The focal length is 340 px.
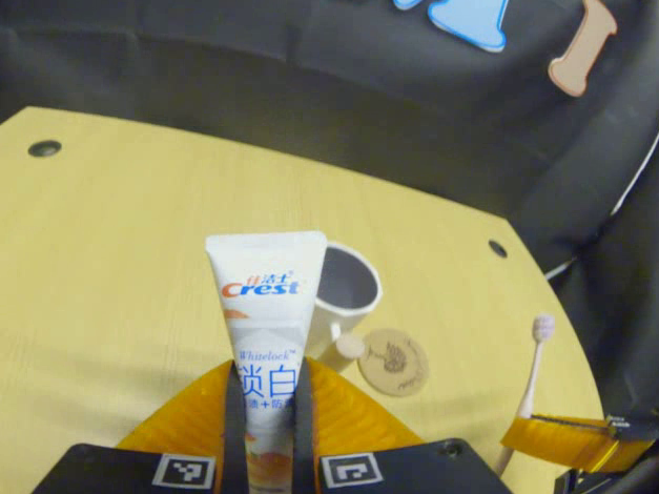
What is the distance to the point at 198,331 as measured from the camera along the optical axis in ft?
1.18

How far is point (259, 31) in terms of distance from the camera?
1.514 ft

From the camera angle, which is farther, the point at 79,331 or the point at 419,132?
the point at 419,132

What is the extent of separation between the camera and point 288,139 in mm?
635

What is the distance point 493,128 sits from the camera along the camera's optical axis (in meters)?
0.64

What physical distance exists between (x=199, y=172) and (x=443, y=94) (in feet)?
1.68

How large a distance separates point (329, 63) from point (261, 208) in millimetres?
328

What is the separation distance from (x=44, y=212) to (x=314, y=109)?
520mm

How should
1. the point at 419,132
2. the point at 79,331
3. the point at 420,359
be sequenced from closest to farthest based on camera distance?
the point at 79,331, the point at 420,359, the point at 419,132

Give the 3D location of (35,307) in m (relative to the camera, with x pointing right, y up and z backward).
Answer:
(-0.332, -0.090, -0.273)

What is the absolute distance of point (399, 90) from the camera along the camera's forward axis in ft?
1.88

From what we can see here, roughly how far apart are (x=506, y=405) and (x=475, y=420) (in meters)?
0.09

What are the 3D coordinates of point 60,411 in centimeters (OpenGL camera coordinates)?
(-24.9, -19.5, -21.3)

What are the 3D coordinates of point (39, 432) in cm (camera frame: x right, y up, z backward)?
(-26.1, -21.8, -18.2)

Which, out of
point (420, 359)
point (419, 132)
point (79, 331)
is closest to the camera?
point (79, 331)

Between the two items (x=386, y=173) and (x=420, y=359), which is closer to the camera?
(x=420, y=359)

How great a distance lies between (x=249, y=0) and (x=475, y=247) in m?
0.79

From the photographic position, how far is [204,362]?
1.104ft

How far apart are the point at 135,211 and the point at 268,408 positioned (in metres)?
0.46

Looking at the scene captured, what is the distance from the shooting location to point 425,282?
612 millimetres

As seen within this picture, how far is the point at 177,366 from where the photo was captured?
31.8 centimetres

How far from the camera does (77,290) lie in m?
0.32

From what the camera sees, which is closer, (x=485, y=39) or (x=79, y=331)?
(x=79, y=331)
